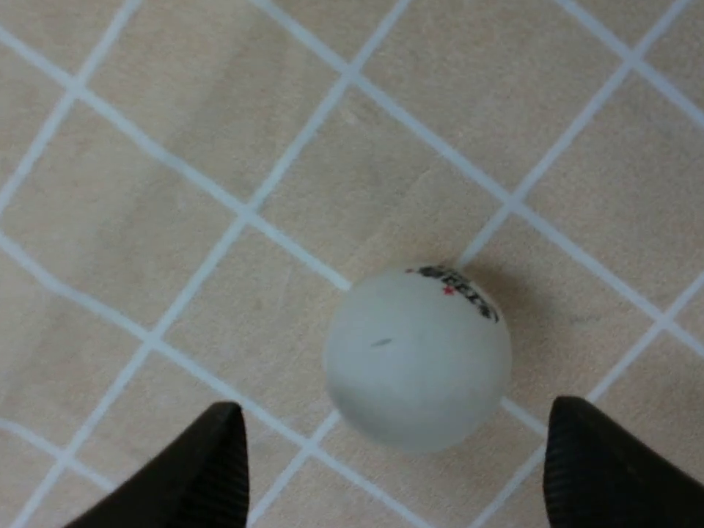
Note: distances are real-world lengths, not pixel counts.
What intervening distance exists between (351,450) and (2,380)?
89 mm

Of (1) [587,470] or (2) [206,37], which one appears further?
(2) [206,37]

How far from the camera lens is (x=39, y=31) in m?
0.151

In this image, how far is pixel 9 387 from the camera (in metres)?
0.170

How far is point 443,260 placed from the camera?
0.526 feet

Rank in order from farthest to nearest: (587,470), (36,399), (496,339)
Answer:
(36,399)
(496,339)
(587,470)

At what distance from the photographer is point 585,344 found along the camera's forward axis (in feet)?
0.541

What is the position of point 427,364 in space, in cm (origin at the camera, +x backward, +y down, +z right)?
(-14.5, 2.2, 1.7)

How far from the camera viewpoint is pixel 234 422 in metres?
0.108

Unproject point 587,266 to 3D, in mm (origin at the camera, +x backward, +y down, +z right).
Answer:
(-160, 1, 57)

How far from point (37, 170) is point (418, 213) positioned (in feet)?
0.293

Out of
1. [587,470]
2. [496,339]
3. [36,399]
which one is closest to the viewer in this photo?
[587,470]

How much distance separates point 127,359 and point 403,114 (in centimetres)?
9.0

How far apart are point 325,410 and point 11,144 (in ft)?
0.320

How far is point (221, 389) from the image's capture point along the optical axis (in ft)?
0.555

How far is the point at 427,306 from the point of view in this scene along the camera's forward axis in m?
0.148

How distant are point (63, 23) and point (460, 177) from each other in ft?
0.312

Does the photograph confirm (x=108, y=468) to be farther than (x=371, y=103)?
Yes

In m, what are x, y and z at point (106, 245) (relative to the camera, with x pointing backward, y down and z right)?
(-0.161, -0.004, -0.059)

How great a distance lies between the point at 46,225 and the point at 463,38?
106 mm

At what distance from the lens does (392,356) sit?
0.482 ft

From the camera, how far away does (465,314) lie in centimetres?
14.8
